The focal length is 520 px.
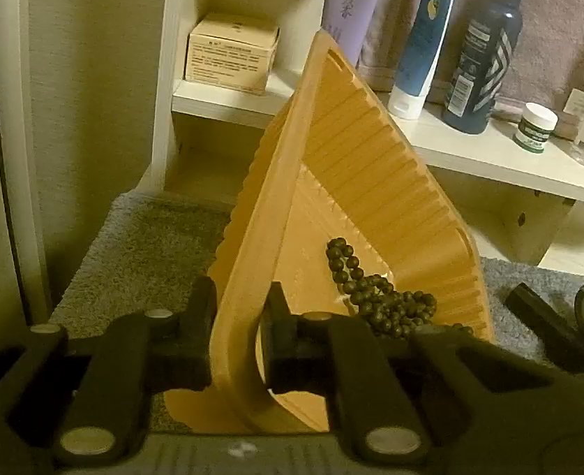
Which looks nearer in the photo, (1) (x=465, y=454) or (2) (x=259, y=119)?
(1) (x=465, y=454)

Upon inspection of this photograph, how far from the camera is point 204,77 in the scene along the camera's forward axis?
370 mm

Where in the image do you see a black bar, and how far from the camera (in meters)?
(545, 317), 0.375 meters

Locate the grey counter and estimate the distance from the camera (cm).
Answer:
[144,254], 35.9 cm

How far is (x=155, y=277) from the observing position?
13.64 inches

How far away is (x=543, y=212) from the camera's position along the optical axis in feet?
1.421

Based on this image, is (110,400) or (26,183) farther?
(26,183)

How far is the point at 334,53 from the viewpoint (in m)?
0.300

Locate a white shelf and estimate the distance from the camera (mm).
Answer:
(534, 163), 395 mm

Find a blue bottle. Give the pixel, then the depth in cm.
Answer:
(485,52), 36.3 cm

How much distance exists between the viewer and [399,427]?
0.067 m

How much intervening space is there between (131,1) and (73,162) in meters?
0.192

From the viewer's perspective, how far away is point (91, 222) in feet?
1.864

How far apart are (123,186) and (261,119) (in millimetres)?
234

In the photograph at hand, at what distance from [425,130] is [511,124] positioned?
4.31 inches

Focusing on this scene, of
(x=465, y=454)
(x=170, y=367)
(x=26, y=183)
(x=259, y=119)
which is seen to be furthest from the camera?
(x=26, y=183)

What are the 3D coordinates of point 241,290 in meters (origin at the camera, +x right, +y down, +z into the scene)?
(-0.012, 0.013, 0.122)

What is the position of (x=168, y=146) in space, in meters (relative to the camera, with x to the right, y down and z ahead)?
(-0.095, -0.069, 0.387)

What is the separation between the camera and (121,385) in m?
0.073

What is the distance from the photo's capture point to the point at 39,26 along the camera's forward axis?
1.364 feet

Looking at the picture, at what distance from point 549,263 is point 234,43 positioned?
36.2 cm

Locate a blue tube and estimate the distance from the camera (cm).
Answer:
[430,31], 35.8 cm
